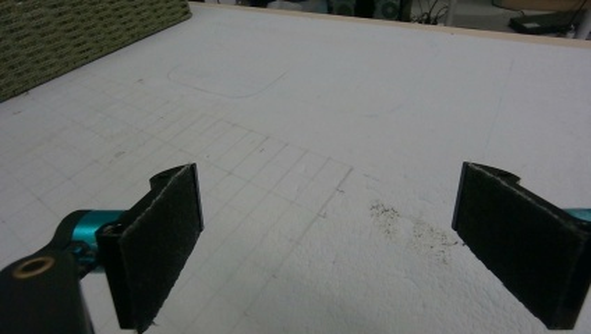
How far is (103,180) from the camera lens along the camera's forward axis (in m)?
0.240

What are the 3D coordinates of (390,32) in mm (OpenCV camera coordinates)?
(122, -170, 383)

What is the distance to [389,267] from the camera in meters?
0.160

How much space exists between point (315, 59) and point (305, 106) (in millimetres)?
99

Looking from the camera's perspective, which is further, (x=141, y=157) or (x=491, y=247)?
(x=141, y=157)

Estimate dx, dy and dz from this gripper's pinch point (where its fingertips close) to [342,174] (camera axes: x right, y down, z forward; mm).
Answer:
(24, -1, 101)

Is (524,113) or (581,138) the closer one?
(581,138)

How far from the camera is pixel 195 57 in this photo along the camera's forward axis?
1.301ft

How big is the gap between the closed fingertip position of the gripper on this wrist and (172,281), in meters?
0.058

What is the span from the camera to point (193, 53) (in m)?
0.408

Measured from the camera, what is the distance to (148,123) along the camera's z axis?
0.962 ft

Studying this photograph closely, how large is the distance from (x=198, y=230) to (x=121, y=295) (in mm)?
39

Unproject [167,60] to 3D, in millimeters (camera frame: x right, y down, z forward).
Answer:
(-168, -141, 400)

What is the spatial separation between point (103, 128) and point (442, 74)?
1.102 ft

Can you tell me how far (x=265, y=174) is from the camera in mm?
223

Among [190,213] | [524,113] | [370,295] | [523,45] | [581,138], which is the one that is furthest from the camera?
[523,45]

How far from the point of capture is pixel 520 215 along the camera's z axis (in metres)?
0.071

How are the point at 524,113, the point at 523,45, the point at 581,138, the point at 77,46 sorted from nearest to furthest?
the point at 581,138 < the point at 524,113 < the point at 523,45 < the point at 77,46

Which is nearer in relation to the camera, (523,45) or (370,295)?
(370,295)

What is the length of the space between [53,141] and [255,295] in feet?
0.875

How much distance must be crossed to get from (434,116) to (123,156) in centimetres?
26.4

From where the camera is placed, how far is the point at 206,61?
383 millimetres

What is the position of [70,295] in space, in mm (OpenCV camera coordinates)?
(-38, 22, 50)

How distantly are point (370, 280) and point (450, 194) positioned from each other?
0.080 metres

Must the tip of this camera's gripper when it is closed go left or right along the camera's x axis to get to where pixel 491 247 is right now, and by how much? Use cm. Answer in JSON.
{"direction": "right", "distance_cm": 4.4}

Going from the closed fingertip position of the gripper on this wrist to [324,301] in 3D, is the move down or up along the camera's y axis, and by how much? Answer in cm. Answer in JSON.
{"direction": "down", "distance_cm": 6.1}

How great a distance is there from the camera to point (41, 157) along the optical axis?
27.2 cm
